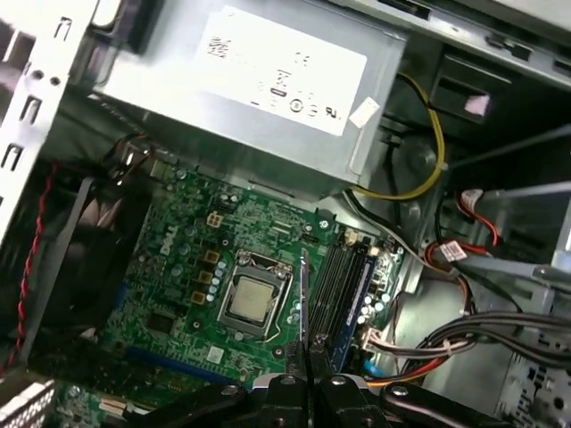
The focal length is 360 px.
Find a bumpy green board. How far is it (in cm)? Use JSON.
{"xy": [171, 267], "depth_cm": 30.5}
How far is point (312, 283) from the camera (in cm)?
31.2
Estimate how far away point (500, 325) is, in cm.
25.3
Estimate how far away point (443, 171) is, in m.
0.327
